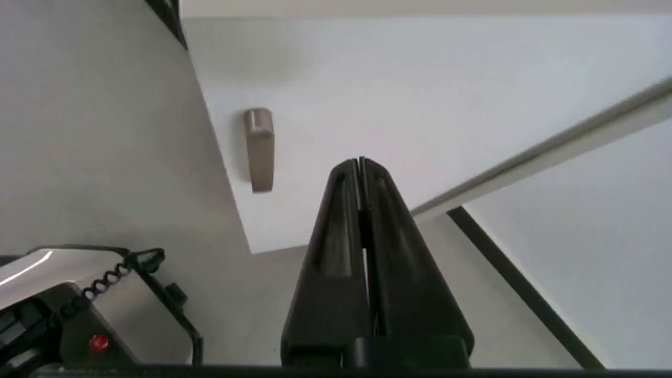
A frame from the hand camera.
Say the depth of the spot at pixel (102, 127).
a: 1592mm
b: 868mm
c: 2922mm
b: 868mm
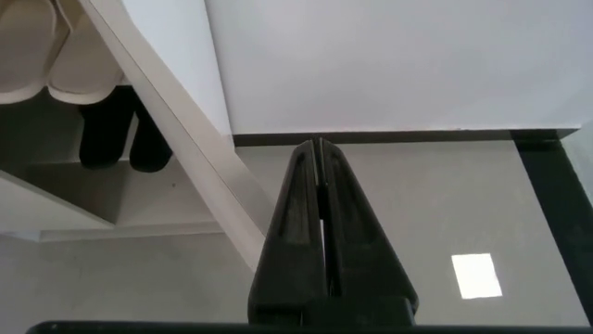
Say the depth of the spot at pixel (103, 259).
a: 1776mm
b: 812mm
b: 812mm
